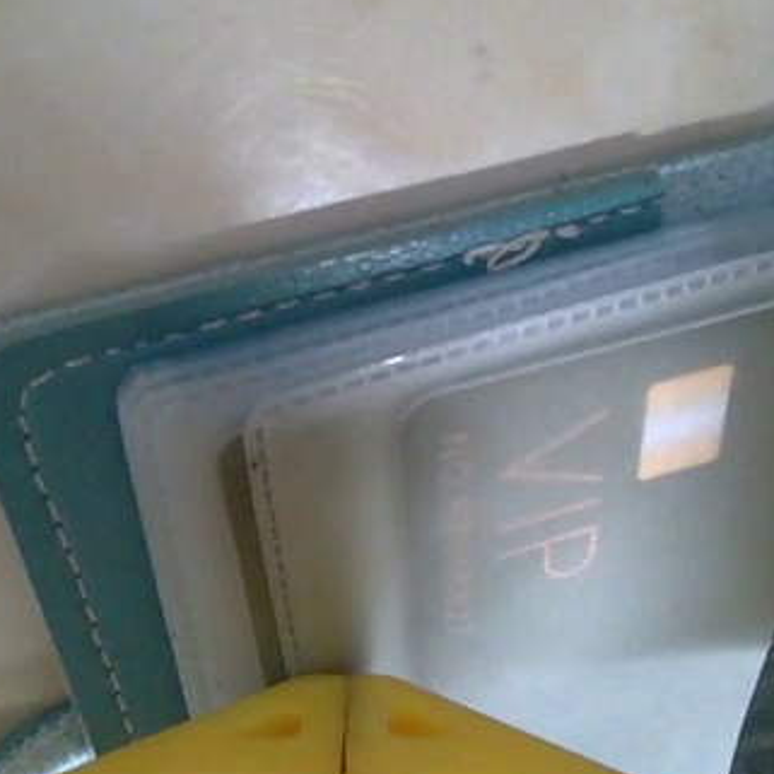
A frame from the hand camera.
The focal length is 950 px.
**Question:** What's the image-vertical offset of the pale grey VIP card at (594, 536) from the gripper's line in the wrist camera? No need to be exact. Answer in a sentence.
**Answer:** The gripper's vertical error to the pale grey VIP card at (594, 536), expressed in its own frame, is 2 cm up.

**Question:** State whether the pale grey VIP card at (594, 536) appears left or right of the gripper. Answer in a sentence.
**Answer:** The pale grey VIP card at (594, 536) lies to the gripper's right.

